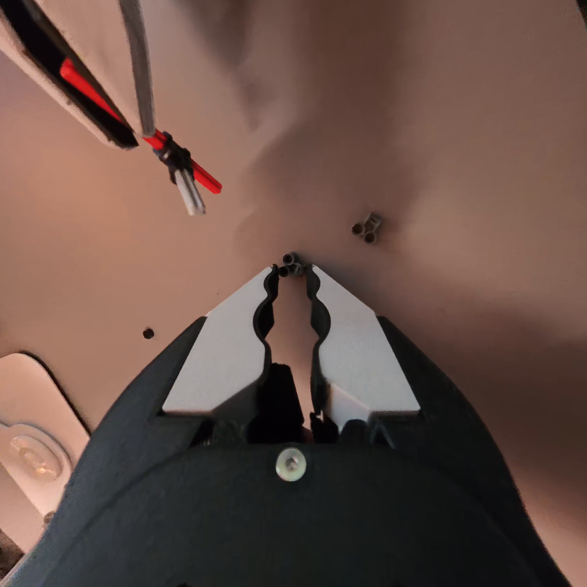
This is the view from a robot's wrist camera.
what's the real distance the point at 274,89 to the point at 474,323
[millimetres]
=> Approx. 170 millimeters.
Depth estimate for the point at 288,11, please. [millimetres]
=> Approx. 119 millimeters.
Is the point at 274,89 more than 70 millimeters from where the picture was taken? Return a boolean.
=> True
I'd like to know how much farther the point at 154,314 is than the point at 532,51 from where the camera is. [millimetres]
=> Approx. 85 millimeters.
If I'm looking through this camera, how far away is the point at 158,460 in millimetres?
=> Approx. 53 millimeters.
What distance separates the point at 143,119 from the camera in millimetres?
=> Approx. 60 millimeters.
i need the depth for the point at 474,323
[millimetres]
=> Approx. 142 millimeters.
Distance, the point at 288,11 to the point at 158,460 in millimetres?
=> Approx. 186 millimeters.
